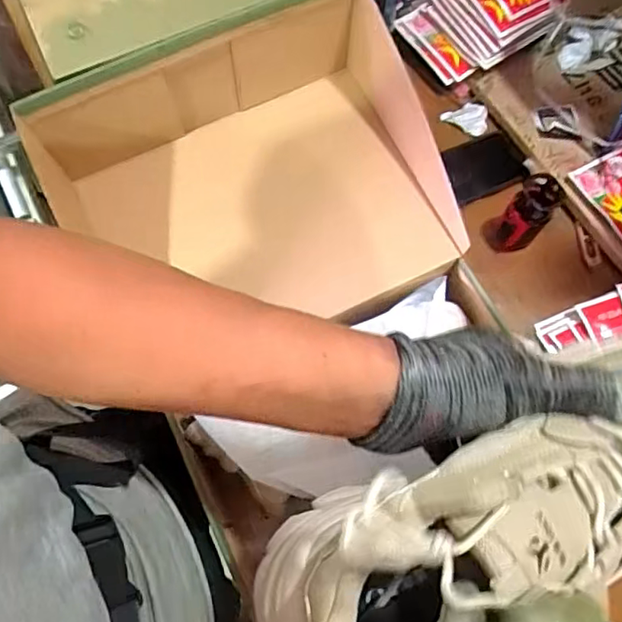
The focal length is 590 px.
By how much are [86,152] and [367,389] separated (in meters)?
0.423

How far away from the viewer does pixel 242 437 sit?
54.7 cm

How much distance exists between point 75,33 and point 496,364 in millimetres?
449

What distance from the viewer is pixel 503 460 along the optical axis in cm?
27.8

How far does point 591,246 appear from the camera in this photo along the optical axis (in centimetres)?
71.8

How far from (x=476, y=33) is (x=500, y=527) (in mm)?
675

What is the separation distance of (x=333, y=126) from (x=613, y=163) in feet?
1.176

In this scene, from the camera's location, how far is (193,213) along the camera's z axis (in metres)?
0.616

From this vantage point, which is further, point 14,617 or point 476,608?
point 14,617

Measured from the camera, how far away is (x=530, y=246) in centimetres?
73.0

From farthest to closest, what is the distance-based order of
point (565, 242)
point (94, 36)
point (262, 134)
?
point (565, 242) → point (262, 134) → point (94, 36)

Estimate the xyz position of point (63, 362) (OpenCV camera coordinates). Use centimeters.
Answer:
(-12.8, 2.7, 30.2)

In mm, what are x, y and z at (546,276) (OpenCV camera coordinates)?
(287, -42, 721)

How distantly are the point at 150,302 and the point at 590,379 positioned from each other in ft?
0.729

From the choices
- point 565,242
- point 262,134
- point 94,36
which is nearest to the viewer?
point 94,36

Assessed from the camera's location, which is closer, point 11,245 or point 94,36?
point 11,245

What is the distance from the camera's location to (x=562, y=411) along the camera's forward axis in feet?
0.982

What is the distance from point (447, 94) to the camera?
0.783 meters

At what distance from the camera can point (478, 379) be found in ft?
0.964

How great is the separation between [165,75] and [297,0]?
13.6cm

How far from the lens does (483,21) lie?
731 mm

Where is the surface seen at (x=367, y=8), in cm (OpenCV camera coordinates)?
(5.3, -28.4, 55.0)

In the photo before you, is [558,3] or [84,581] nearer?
[84,581]
